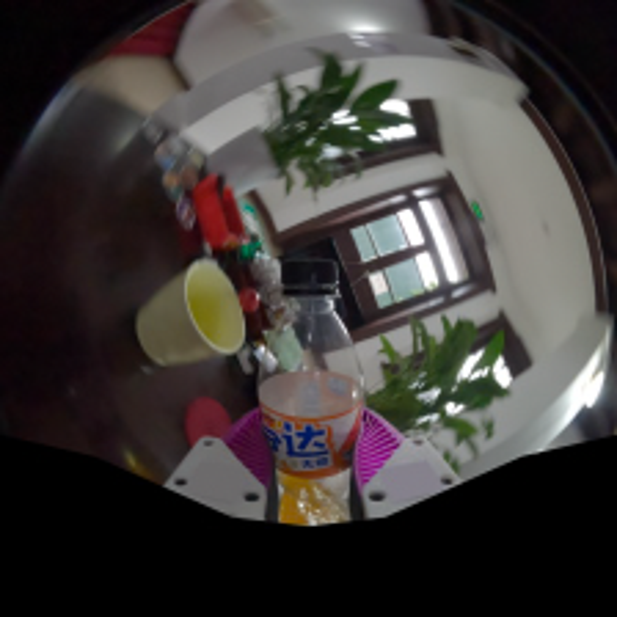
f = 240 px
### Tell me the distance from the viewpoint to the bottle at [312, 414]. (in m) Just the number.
0.093

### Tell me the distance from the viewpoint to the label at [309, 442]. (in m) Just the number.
0.094

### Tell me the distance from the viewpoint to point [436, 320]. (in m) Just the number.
3.160

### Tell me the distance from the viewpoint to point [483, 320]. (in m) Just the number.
2.939

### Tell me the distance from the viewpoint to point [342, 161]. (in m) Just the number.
2.987

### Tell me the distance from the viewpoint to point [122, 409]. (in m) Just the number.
0.152

